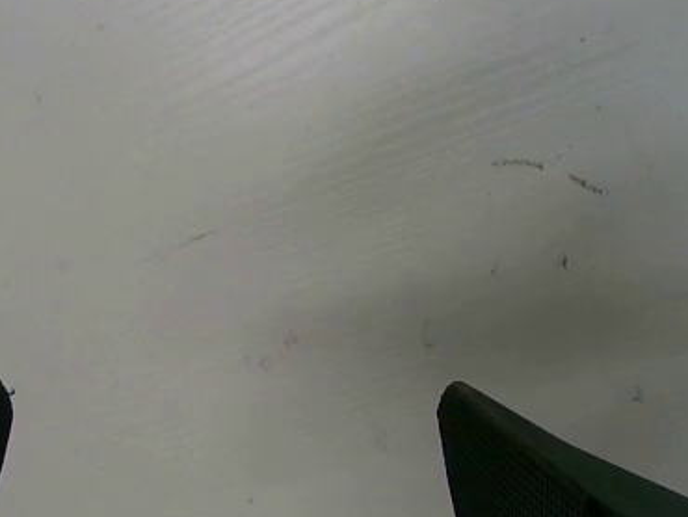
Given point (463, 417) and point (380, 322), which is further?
point (380, 322)

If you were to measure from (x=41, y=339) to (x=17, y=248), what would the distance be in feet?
0.134

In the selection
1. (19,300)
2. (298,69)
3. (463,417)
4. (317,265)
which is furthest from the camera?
(19,300)

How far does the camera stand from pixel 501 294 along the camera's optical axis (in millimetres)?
254

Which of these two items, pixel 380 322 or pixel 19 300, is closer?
pixel 380 322

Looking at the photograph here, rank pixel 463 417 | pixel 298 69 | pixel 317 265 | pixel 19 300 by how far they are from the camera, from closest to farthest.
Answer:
pixel 463 417 → pixel 298 69 → pixel 317 265 → pixel 19 300

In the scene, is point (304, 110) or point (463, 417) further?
point (304, 110)

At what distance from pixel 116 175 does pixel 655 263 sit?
0.609ft

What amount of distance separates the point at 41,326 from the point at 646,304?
0.748 ft

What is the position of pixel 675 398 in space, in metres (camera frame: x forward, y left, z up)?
(0.256, -0.111, -0.048)

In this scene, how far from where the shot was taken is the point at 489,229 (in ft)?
0.814

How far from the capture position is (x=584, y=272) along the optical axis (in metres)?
0.248

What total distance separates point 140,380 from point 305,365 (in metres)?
0.072

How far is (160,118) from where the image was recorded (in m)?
0.254

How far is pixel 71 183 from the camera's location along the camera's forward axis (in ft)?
0.878

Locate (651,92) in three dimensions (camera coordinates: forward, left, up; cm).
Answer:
(22.7, -8.9, 4.8)

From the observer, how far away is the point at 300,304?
0.268 meters

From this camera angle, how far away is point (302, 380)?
0.279 metres

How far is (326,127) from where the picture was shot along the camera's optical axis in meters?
0.246

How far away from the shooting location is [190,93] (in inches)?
9.83

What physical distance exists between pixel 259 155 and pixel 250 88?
22mm

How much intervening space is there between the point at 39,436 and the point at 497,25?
25.0 cm

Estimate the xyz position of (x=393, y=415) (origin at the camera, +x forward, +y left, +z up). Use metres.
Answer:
(0.277, -0.018, -0.060)
